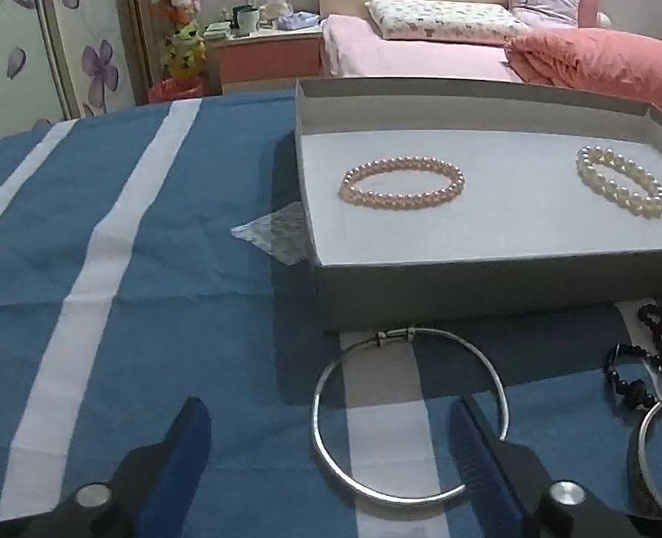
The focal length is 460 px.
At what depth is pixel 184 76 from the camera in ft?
6.166

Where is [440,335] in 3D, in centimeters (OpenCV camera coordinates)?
(4.4, 2.6, 17.6)

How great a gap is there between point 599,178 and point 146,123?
1.166 feet

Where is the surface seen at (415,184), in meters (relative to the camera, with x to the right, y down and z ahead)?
(0.049, -0.050, 0.260)

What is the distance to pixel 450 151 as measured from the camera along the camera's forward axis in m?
0.293

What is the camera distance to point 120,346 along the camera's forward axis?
0.174 meters

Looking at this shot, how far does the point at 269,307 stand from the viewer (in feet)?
0.625

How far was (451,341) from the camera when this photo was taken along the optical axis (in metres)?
0.175

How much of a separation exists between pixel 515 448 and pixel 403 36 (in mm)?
1829

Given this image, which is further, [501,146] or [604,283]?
[501,146]

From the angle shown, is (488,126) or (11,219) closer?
(11,219)

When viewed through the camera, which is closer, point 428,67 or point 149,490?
point 149,490

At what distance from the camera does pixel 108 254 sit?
22.0 cm

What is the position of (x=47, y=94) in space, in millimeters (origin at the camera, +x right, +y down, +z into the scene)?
(-898, -569, 1165)

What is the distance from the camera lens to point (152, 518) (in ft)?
0.227

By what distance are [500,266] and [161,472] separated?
0.132 meters

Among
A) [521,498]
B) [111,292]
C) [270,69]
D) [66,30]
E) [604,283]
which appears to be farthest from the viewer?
[270,69]

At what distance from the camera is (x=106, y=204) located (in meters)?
0.258

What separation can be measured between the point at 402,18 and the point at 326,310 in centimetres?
178.6

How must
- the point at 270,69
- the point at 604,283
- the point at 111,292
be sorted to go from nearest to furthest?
the point at 604,283 < the point at 111,292 < the point at 270,69

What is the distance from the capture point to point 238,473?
0.135 metres

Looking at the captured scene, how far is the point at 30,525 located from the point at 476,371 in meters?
0.152

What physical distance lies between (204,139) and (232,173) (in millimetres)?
64
